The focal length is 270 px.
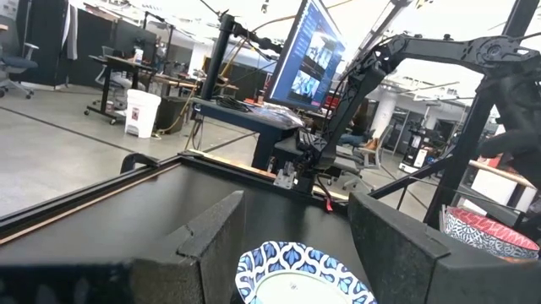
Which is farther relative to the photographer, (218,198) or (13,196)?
(13,196)

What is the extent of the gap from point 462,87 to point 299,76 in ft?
14.751

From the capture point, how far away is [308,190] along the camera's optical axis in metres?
0.774

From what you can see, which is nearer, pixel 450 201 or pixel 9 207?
pixel 450 201

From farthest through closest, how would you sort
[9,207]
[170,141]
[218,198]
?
[170,141]
[9,207]
[218,198]

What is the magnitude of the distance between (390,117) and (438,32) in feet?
4.295

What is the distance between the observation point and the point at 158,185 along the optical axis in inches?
23.93

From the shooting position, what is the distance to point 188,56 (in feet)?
15.440

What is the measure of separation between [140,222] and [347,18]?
4.027m

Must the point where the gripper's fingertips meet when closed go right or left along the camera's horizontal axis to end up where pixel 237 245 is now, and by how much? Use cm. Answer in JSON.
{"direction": "left", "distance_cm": 2.2}

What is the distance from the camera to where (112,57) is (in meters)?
3.689

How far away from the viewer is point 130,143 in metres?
3.285

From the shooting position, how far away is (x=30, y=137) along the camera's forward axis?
108.24 inches

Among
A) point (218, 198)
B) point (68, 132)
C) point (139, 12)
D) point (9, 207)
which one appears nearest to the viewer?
point (218, 198)

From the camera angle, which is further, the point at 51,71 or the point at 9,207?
the point at 51,71

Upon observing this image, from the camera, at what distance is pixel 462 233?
1.329 feet

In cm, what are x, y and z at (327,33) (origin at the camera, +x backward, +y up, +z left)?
(-95.4, 42.6, -19.1)

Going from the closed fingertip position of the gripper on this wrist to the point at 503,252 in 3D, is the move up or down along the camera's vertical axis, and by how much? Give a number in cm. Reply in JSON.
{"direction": "down", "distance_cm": 11.7}

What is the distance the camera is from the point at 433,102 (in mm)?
4387

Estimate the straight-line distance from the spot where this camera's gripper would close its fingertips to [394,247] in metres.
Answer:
0.044

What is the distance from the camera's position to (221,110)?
3.704 ft

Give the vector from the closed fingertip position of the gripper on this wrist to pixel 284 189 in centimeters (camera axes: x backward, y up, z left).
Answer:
(-65.7, -7.7, -2.2)

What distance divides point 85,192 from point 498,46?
732mm

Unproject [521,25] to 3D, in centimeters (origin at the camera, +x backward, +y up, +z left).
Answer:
(-57.5, 27.4, -52.6)

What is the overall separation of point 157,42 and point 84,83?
152.4 centimetres

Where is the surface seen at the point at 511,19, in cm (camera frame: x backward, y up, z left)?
(-58.1, 29.0, -51.1)

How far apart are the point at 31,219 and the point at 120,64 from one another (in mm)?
4014
